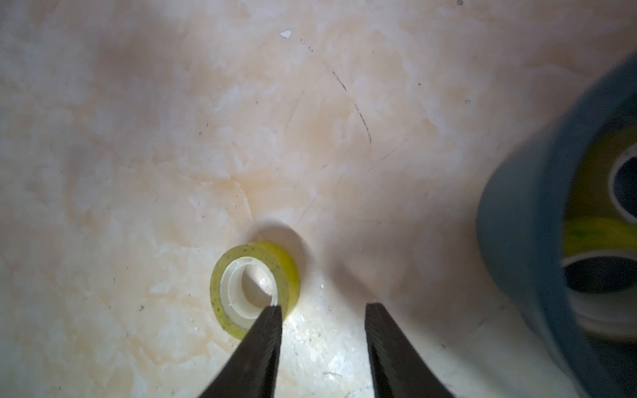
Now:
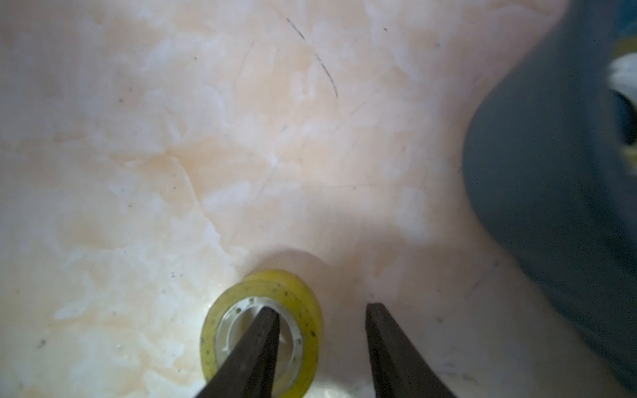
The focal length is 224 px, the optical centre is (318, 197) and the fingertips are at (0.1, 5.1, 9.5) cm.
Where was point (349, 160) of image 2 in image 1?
[376, 198]
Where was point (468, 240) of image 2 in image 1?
[478, 282]
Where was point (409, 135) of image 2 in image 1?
[432, 182]
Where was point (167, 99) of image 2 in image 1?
[233, 134]
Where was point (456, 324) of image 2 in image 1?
[458, 352]
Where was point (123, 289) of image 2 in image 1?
[196, 278]
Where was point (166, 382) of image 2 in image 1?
[222, 352]
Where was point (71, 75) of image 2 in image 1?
[166, 110]
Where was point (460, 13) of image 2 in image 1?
[494, 71]
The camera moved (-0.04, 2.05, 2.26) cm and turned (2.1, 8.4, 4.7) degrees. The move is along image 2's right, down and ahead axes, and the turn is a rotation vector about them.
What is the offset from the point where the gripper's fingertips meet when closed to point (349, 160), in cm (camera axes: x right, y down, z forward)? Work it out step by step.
Same point in image 1: (376, 198)
Lens distortion: small
Corrected for the turn = (376, 198) rotated by (-2.1, -8.4, -4.7) degrees = (342, 203)
Parallax in y = 203 - 160 = 43 px
Pixels from centre = 203 - 197 = 6 px
Depth = (focal length · move down - pixels from centre · move ahead) / parallax = (224 · 2.05 - 6 · 2.26) / 43 = (459.2 - 13.56) / 43 = 445.64 / 43 = 10.4 cm
Right of the camera = (x - centre x) · depth / focal length = (349 - 318) · 10.4 / 224 = 1.4 cm
Down from the camera = (y - centre y) · depth / focal length = (160 - 197) · 10.4 / 224 = -1.7 cm
Offset = (right, down, depth) - fingertips = (1.4, -1.7, 10.4) - (0.1, 5.1, 9.5) = (1.3, -6.8, 0.9) cm
Would the fingertips close on that exact spot? no
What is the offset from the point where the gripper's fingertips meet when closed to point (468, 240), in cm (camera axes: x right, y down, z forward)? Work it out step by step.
Same point in image 1: (478, 282)
Lens distortion: small, but non-square pixels can throw off triangulation
Depth ≈ 10.0 cm
Right of the camera = (x - centre x) · depth / focal length = (468 - 318) · 10.0 / 224 = 6.7 cm
Down from the camera = (y - centre y) · depth / focal length = (240 - 197) · 10.0 / 224 = 1.9 cm
Offset = (right, down, depth) - fingertips = (6.7, 1.9, 10.0) - (0.1, 5.1, 9.5) = (6.6, -3.2, 0.5) cm
Would the fingertips close on that exact spot? no
